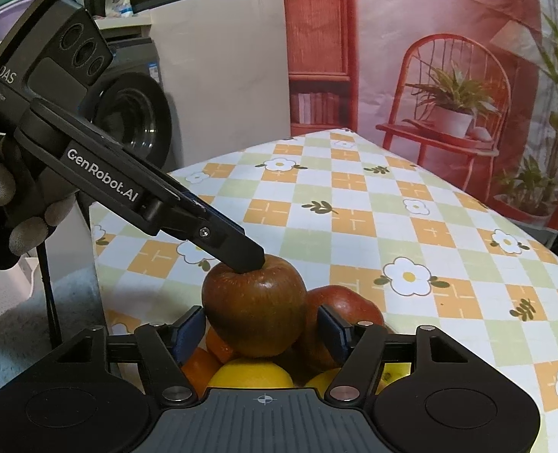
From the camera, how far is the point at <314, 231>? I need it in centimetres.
About 33.8 cm.
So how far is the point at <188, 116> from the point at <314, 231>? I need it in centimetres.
About 115.2 cm.
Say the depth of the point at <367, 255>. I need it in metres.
About 0.303 m.
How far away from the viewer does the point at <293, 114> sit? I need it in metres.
About 0.857 m.
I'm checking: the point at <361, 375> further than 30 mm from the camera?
Yes.
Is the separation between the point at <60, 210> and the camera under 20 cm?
Yes.
